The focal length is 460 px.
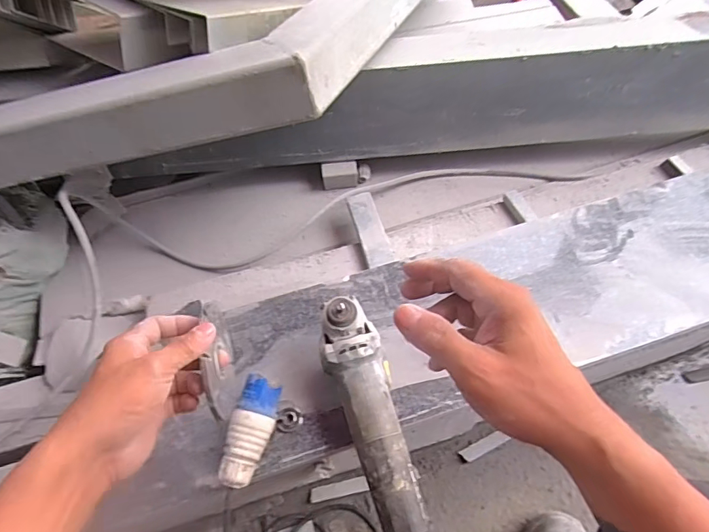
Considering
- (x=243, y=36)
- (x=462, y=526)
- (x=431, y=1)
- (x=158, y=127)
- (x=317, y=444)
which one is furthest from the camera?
(x=431, y=1)

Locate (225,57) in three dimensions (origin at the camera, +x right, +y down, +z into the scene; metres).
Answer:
(-0.159, -0.257, 0.562)

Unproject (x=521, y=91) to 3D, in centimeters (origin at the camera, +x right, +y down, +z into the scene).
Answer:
(26.3, -27.4, 71.6)

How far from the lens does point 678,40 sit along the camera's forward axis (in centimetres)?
65.9

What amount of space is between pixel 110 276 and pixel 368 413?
519 millimetres

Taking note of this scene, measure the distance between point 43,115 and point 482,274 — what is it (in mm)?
567

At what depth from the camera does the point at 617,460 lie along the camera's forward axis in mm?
238

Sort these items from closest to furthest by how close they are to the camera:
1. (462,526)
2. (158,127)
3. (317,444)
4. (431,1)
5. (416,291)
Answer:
(416,291)
(317,444)
(158,127)
(462,526)
(431,1)

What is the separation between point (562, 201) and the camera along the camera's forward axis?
0.744 metres

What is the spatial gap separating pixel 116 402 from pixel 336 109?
55.8 centimetres

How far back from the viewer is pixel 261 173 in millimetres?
845

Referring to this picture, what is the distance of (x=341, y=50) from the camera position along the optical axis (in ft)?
1.891

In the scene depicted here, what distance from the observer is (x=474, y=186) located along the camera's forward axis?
0.817 metres

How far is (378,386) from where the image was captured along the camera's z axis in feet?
1.639

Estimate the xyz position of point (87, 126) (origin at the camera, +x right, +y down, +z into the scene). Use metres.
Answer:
(-0.332, -0.174, 0.566)

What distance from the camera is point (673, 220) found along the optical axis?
0.663 meters

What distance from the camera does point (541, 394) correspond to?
9.63 inches

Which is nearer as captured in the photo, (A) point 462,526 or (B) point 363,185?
(A) point 462,526

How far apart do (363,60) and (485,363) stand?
0.512 meters

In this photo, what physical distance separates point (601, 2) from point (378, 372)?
121.3cm

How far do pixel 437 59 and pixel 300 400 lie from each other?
0.521 meters

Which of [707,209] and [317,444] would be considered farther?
[707,209]

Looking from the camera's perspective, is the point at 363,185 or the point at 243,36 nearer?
the point at 243,36
